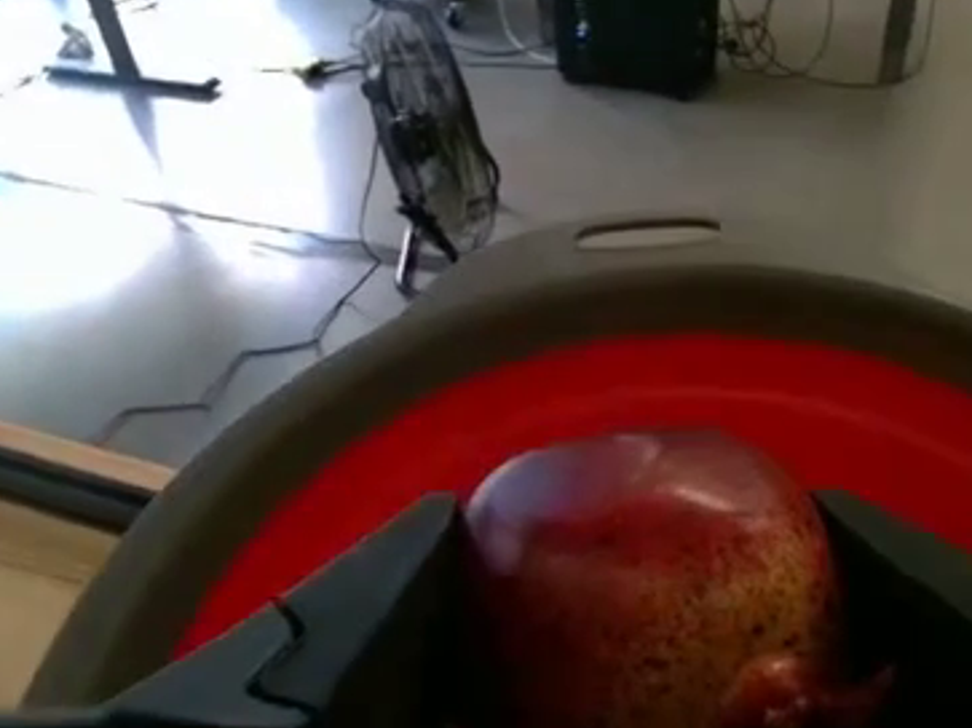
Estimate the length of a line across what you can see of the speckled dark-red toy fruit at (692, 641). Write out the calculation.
True span ≈ 3.9 cm
Edge pixels: (459, 641), (836, 641)
Span in the image = 836 - 459 = 377 px
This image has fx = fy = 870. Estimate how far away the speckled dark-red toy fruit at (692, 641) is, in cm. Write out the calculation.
Distance = focal length · true span / span in the image = 870 · 3.9 / 377 = 9.0 cm
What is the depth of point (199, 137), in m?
2.648
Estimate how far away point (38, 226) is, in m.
2.303
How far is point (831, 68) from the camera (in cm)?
271.5
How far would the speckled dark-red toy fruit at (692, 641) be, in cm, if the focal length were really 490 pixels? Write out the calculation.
Distance = focal length · true span / span in the image = 490 · 3.9 / 377 = 5.1 cm
